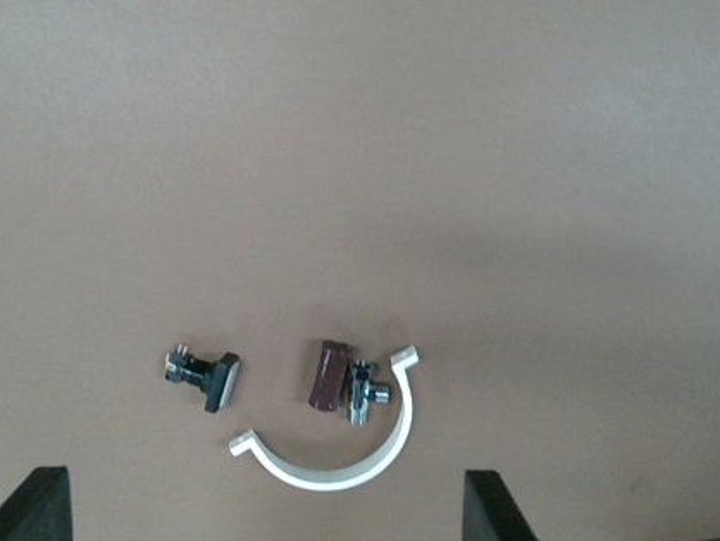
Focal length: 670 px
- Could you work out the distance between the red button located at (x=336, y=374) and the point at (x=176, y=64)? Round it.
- 0.31 m
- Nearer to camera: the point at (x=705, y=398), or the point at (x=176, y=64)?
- the point at (x=176, y=64)
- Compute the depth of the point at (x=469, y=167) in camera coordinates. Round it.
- 0.61 m
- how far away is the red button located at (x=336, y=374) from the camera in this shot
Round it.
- 0.62 m
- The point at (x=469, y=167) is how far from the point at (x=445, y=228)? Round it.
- 0.06 m
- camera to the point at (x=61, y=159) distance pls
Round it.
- 0.58 m
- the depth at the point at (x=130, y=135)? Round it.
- 0.58 m
